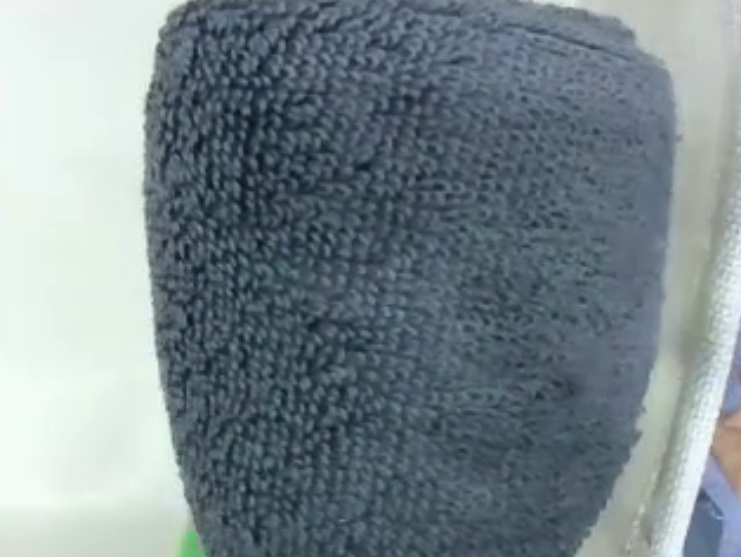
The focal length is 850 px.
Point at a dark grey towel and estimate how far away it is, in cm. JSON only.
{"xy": [409, 331], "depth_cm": 8.7}
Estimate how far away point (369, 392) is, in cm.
8.9
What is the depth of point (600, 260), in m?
0.091
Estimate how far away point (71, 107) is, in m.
0.212
